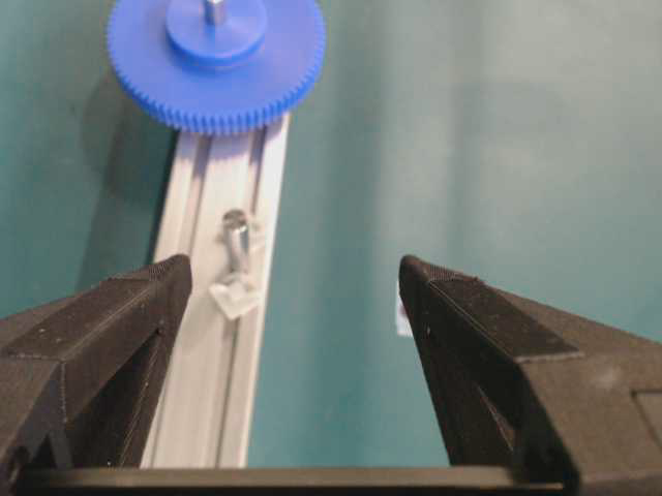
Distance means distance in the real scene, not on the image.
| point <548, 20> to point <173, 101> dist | 30 centimeters. |
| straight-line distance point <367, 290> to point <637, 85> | 26 centimeters. |
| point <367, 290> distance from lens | 38 centimeters. |
